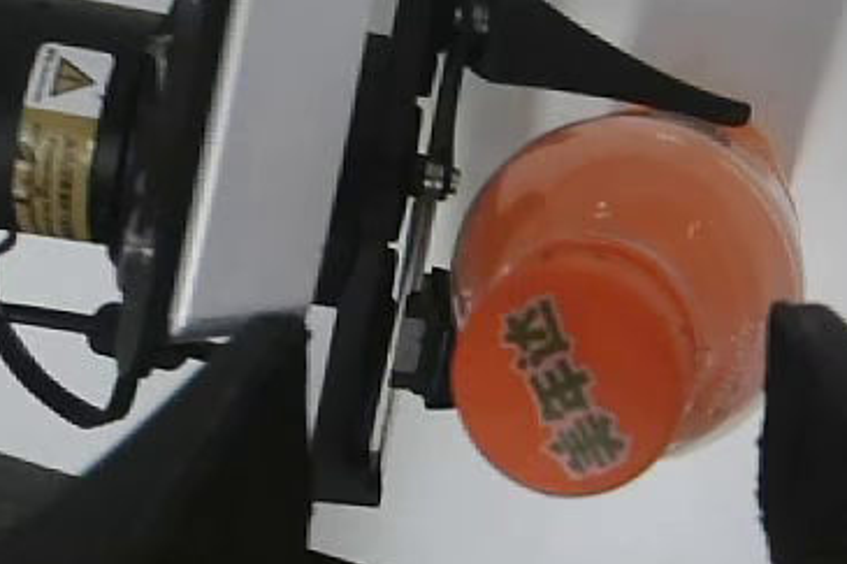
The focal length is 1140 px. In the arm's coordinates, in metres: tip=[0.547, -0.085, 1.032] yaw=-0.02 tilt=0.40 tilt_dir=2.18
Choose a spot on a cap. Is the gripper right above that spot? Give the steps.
Cap: pixel (569, 384)
Spot straight below the gripper: (574, 349)
Gap right in the image ~ 0.000 m
Gap up in the image ~ -0.004 m
Image right, in the arm's axes = (cos(yaw), sin(yaw)) = (cos(-0.02), sin(-0.02)) = (1.000, -0.020)
Image up, in the arm's axes = (-sin(yaw), cos(yaw)) = (0.020, 1.000)
Move = gap right * image right + gap up * image up = 0.000 * (1.000, -0.020) + (-0.004) * (0.020, 1.000) = (0.000, -0.004) m
Goal = tip + move = (0.547, -0.085) + (0.000, -0.004) = (0.547, -0.089) m
Length of the move = sqrt(0.000**2 + (-0.004)**2) = 0.004 m
Lined up (within 0.02 m)? 0.004 < 0.02, so yes
